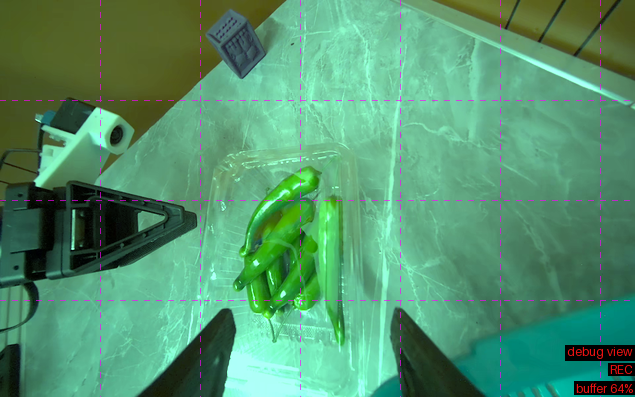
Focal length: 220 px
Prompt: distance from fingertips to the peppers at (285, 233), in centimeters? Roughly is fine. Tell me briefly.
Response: Close to 11 cm.

